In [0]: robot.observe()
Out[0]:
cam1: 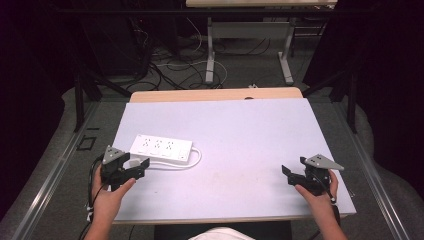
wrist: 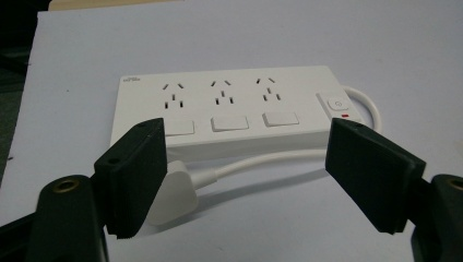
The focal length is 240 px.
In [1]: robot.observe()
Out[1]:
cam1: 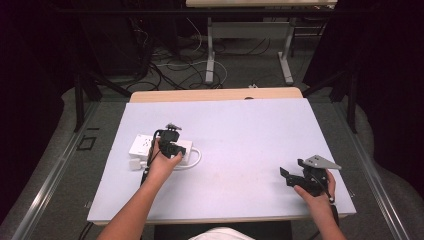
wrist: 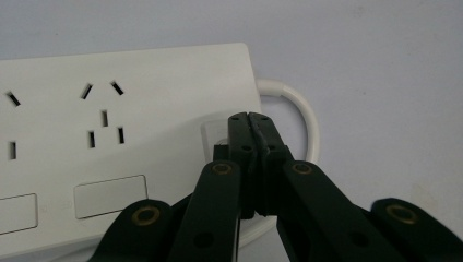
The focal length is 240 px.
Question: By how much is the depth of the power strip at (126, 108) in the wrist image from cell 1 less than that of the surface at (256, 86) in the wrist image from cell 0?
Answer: 11.4 centimeters

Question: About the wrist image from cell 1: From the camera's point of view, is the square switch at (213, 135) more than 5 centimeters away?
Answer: yes

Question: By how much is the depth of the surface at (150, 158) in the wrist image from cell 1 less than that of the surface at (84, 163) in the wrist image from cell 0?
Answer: 8.3 centimeters

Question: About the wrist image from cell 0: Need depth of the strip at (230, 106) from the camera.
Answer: 20.8 centimeters

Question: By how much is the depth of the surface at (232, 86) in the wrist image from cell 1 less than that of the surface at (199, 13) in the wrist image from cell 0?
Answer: 22.8 centimeters

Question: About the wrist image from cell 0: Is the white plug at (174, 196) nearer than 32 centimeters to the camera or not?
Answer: yes

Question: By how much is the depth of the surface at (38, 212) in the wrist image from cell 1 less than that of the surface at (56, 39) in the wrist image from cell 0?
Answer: 18.9 centimeters

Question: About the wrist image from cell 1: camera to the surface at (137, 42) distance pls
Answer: 14.5 centimeters

